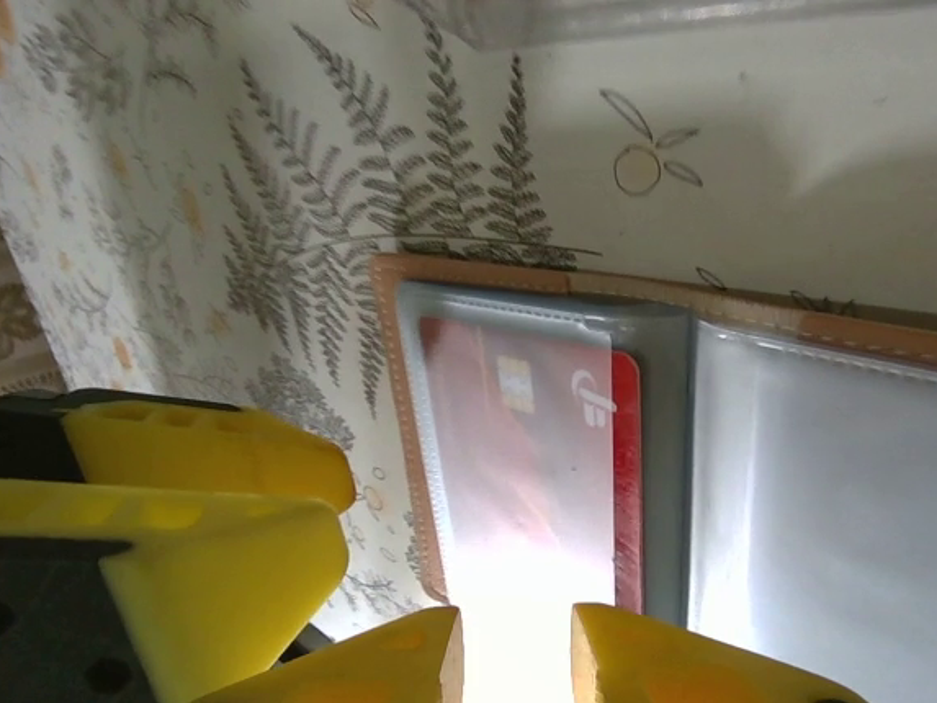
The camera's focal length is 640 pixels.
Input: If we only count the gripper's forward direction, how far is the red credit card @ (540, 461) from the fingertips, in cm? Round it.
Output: ~4 centimetres.
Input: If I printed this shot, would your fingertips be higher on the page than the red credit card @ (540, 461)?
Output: No.
